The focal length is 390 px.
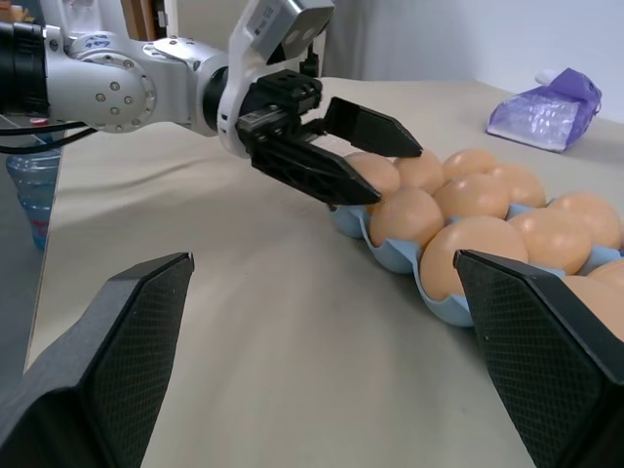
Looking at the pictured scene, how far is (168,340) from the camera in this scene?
0.276 ft

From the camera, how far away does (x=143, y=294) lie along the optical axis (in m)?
0.072

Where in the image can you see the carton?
[391,256]

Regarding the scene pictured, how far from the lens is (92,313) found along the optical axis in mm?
66

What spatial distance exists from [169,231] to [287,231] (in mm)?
79

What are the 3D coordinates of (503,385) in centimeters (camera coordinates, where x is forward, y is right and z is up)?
(8.0, 4.2, -3.2)

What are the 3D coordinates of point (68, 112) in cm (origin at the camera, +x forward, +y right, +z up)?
(24.6, -15.2, 7.7)

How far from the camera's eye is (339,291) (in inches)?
8.48

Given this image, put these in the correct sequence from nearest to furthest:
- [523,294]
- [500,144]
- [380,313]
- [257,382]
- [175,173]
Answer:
[523,294] < [257,382] < [380,313] < [175,173] < [500,144]

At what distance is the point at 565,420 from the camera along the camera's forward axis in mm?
63

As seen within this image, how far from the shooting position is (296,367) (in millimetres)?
170

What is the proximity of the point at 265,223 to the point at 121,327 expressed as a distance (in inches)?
8.31

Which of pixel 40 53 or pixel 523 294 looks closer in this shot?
pixel 523 294

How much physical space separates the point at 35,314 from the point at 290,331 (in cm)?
12.6

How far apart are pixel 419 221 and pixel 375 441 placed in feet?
0.364

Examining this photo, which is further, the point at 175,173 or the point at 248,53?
the point at 175,173

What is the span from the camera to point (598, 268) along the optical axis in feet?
0.586

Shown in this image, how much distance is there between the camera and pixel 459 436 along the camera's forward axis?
0.145m
